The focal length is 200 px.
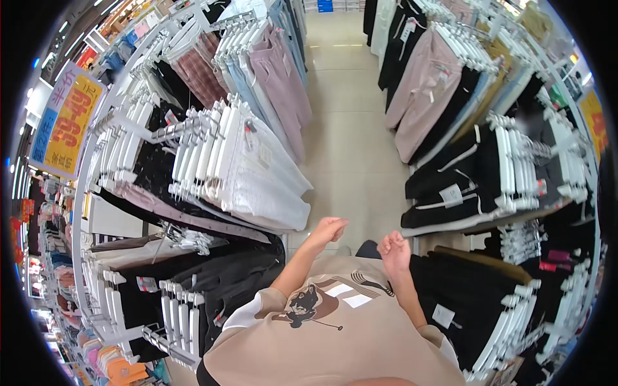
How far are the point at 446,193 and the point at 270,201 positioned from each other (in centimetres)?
68.4

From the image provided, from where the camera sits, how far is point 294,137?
4.034ft

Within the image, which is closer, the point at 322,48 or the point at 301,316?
the point at 301,316

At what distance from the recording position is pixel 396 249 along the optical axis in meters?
0.485

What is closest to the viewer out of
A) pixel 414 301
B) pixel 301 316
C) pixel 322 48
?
pixel 301 316

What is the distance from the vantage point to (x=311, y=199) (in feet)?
5.216

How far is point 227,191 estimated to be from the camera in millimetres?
475

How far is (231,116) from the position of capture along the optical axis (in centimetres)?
46.9

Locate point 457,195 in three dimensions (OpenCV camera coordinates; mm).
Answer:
(527, 7, 565)

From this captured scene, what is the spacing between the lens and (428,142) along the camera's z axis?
1124 mm

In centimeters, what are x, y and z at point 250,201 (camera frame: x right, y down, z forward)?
(-17.4, 2.1, 56.1)

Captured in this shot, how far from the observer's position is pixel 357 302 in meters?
0.311

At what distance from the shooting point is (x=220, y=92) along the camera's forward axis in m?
0.890

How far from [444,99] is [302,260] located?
35.18 inches

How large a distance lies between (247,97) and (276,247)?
101.1 centimetres

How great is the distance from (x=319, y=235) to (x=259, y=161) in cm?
32.0

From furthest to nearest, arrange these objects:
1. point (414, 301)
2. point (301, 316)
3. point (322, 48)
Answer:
point (322, 48) → point (414, 301) → point (301, 316)

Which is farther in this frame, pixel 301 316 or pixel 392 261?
pixel 392 261

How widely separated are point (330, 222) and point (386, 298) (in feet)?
0.775

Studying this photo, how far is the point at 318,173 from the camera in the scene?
1679 millimetres

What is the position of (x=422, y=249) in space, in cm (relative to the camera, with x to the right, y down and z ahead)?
(87.1, 43.4, 131.6)

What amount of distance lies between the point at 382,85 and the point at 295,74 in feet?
2.974
